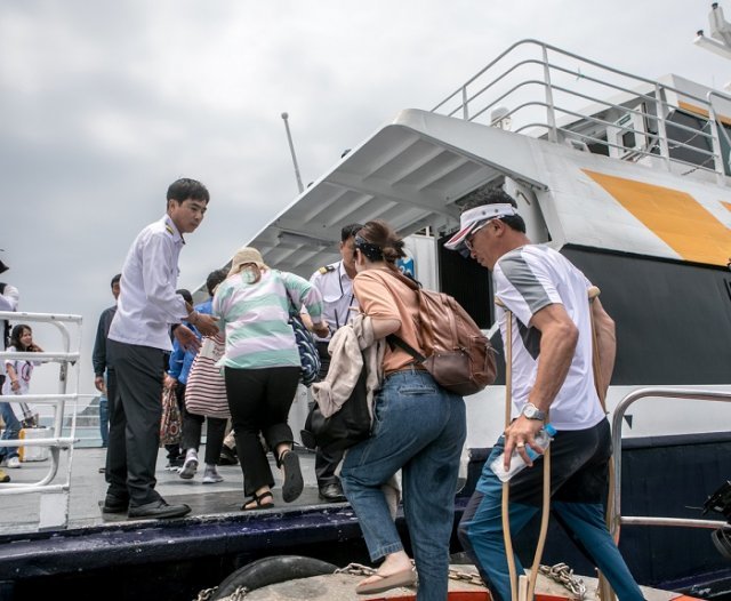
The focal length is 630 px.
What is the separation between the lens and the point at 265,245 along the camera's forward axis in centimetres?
665

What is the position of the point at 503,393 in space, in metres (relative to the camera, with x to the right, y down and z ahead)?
(0.81, 0.54, 3.70)

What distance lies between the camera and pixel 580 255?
4223 millimetres

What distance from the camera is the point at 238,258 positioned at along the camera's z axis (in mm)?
3697

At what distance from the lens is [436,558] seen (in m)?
2.23

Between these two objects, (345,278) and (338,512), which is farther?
(345,278)

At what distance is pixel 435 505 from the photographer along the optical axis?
2275 millimetres

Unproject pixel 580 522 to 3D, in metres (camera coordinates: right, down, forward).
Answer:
(0.81, 0.84, 2.38)

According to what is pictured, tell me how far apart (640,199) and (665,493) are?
2319 millimetres

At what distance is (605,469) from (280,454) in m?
1.62

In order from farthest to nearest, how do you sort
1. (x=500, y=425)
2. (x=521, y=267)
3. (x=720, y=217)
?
(x=720, y=217) > (x=500, y=425) > (x=521, y=267)

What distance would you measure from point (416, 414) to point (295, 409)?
472 centimetres

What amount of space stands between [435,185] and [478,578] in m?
3.38

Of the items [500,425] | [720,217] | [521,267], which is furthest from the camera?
[720,217]

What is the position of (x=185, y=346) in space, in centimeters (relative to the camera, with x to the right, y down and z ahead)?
(-100, 26, 350)

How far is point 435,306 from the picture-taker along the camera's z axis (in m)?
2.43

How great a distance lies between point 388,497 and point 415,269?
389 cm

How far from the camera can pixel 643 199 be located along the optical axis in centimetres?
512

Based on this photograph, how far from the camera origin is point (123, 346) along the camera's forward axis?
306 cm

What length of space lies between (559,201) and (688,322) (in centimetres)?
135

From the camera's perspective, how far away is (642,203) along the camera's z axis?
16.6ft

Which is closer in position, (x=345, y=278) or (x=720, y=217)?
(x=345, y=278)
